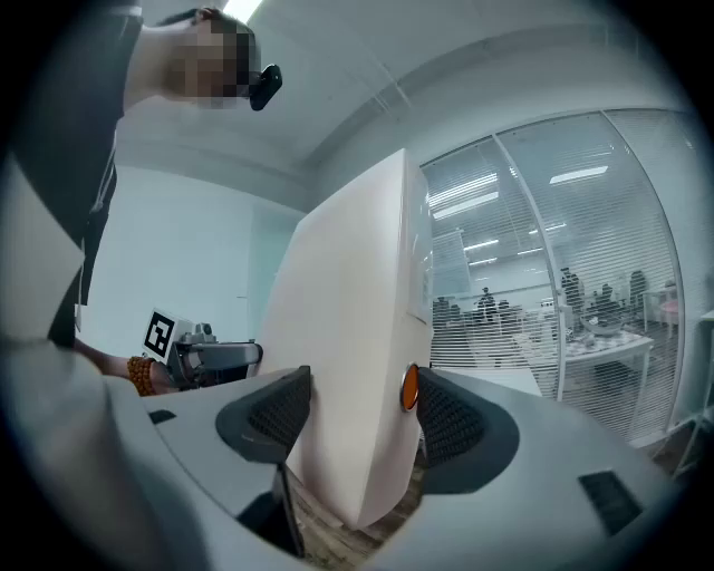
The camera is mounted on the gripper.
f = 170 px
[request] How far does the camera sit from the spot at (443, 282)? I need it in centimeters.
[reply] 113.1 centimeters
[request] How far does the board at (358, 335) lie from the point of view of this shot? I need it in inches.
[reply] 3.7 inches
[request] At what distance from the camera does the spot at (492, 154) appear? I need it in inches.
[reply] 33.4 inches
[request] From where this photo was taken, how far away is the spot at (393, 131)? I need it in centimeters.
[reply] 141.9 centimeters
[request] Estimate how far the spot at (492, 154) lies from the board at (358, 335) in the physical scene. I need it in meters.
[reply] 1.585 meters
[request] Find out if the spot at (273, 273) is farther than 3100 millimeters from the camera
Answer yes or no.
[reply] no
